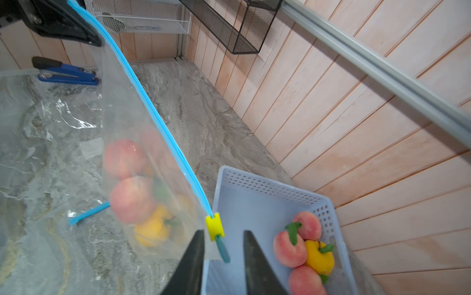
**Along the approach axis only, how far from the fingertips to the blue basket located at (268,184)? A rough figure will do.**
Approximately 301 millimeters.

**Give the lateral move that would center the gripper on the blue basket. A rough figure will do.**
113 millimeters right, roughly.

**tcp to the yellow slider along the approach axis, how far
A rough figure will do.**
8 millimeters more.

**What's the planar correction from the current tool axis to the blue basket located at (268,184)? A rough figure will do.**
It's 113 millimeters right and 204 millimeters down in the gripper's frame.

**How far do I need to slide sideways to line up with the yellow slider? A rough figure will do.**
Approximately 8 millimeters left.

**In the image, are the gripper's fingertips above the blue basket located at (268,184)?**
No.

